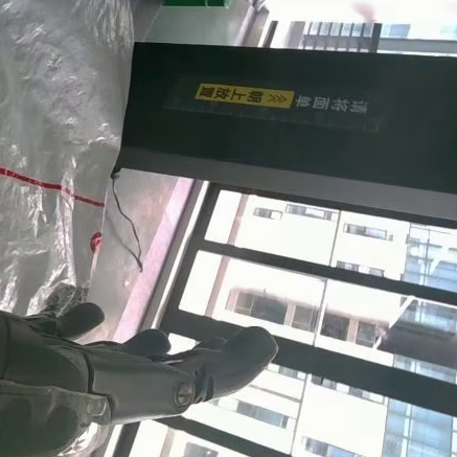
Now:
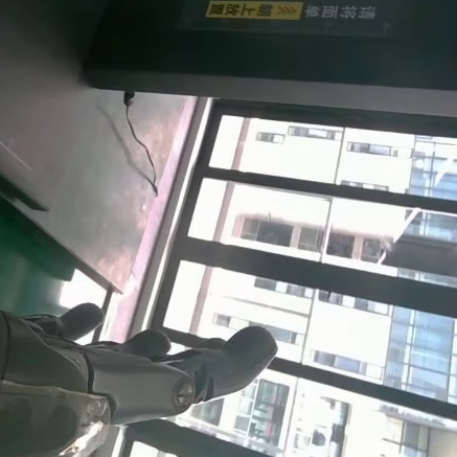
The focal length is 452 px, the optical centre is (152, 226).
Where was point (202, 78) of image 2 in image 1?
[194, 160]
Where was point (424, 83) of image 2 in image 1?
[417, 182]
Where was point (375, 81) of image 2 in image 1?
[367, 176]
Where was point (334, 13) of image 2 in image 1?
[325, 104]
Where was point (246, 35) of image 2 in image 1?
[236, 120]
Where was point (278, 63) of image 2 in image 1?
[267, 150]
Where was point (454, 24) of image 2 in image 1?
[447, 125]
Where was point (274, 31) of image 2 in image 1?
[264, 119]
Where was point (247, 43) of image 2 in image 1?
[236, 128]
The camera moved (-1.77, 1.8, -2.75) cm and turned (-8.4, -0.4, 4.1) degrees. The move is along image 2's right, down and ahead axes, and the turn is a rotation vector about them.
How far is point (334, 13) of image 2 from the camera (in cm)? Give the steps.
In image 1: (325, 104)
Lens distortion: small
Without the rotation = (325, 104) rotated by (8.4, 0.4, -4.1) degrees = (326, 16)
Disparity in x = 326 - 334 = -8 px, too small to triangulate
Estimated depth ≈ 41.8 cm
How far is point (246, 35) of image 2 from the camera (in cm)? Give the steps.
In image 1: (236, 120)
Lens distortion: small
Without the rotation = (236, 120) rotated by (8.4, 0.4, -4.1) degrees = (233, 41)
Disparity in x = 233 - 246 = -13 px
Pixels from centre = 233 - 152 = 81 px
Depth = (focal length * move right - pixels from centre * move ahead) / disparity = (452 * (-1.77) - 81 * (-2.75)) / (-13) = (-800.04 - (-222.75)) / (-13) = -577.29 / (-13) = 44.4 cm
